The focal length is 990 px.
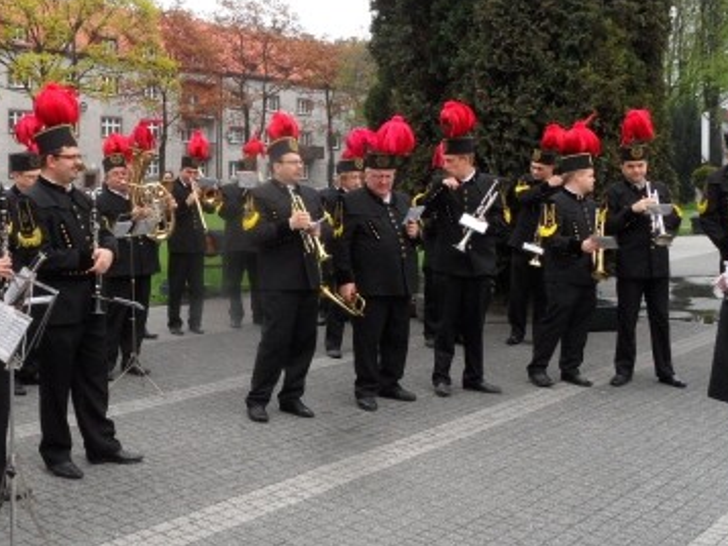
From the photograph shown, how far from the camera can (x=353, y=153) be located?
456 inches

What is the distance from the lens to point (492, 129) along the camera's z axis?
45.2 ft

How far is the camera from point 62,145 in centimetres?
638

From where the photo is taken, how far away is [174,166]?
63.6m

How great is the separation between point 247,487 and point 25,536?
1.52 metres

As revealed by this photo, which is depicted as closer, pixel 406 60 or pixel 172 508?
pixel 172 508

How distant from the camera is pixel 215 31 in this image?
4955 centimetres

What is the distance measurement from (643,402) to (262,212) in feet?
12.9

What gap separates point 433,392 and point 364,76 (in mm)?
45511

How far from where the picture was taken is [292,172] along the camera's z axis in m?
8.29

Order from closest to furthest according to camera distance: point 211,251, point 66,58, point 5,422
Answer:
point 5,422
point 211,251
point 66,58

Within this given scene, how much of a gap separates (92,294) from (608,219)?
5.51 metres

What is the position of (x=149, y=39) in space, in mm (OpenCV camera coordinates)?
(-9815, -10729, 44629)

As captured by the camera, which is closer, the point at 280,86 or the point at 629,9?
the point at 629,9

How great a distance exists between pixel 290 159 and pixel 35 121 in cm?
230

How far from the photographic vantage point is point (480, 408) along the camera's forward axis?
29.5 ft

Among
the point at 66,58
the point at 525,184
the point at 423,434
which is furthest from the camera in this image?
the point at 66,58

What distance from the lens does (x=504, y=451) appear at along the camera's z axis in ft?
25.0

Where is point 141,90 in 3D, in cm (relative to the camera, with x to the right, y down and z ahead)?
(-1064, -875, 4663)

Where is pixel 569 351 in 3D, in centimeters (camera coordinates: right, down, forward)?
(204, 78, 1021)

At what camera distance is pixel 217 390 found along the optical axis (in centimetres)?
949

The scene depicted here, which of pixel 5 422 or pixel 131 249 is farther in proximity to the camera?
pixel 131 249

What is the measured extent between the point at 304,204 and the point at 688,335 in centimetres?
688
